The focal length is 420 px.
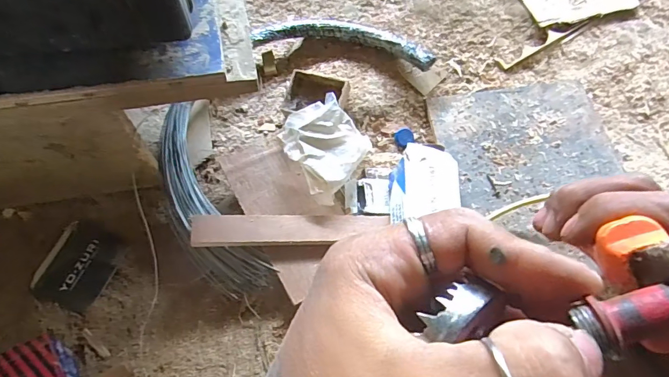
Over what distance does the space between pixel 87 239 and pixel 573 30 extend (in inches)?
36.97

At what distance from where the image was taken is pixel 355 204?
2.068ft

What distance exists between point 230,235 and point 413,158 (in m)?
0.283

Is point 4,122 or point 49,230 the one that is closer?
point 4,122

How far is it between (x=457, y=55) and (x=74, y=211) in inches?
27.99

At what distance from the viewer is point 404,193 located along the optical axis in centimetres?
58.7

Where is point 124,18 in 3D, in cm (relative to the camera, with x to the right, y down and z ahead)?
(-18.7, -15.2, 36.9)

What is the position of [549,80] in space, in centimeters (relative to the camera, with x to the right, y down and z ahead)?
(39.8, -20.0, 76.7)

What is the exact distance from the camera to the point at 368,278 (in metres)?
0.128

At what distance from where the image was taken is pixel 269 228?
0.595 m

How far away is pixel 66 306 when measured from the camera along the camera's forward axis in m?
0.600

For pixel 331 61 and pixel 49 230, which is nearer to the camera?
pixel 49 230

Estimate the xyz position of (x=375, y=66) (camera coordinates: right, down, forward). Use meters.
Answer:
(0.076, -0.223, 0.761)

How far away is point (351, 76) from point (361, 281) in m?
0.654

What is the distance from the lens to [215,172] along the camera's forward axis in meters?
0.685

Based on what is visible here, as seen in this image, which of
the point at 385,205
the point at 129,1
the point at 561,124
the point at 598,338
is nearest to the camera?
the point at 598,338

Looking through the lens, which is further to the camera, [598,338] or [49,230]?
[49,230]

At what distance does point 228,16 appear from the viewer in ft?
1.602

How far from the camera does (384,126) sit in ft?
2.392

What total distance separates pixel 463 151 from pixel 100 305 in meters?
0.601

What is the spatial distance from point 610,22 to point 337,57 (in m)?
0.548

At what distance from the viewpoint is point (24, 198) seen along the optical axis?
2.098 ft

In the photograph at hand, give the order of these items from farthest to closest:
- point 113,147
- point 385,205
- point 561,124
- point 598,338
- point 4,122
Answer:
point 561,124 > point 385,205 > point 113,147 > point 4,122 > point 598,338
